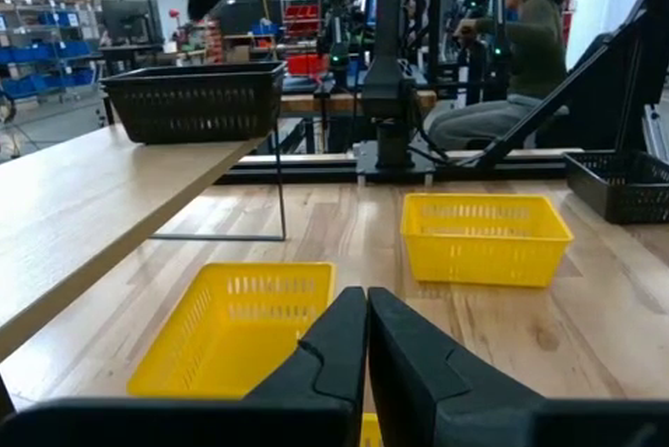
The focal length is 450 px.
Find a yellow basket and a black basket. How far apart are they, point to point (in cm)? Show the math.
Yellow basket: at (484, 238), depth ≈ 43.3 cm
Black basket: at (195, 102), depth ≈ 41.5 cm
Difference in the image plane ≈ 29.9 cm
Depth difference = 43.3 − 41.5 = 1.8 cm
Straight-line distance = √(difference in the image plane² + depth difference²) = √(29.9² + 1.8²) = 30.0 cm
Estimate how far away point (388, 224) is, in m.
0.605
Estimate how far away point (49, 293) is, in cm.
19.1
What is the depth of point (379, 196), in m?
0.702
